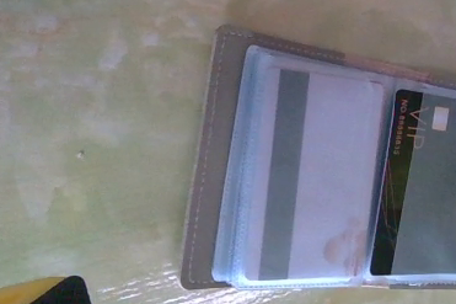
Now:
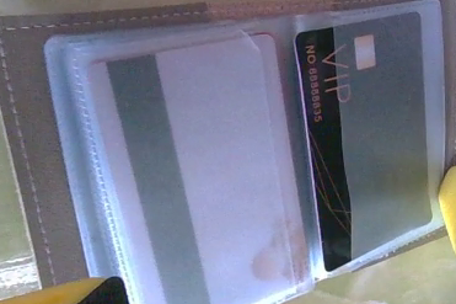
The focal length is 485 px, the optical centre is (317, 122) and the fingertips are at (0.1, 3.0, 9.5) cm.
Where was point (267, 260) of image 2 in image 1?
[336, 247]
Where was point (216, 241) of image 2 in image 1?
[307, 217]
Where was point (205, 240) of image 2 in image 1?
[300, 212]
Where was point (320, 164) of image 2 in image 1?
[388, 187]
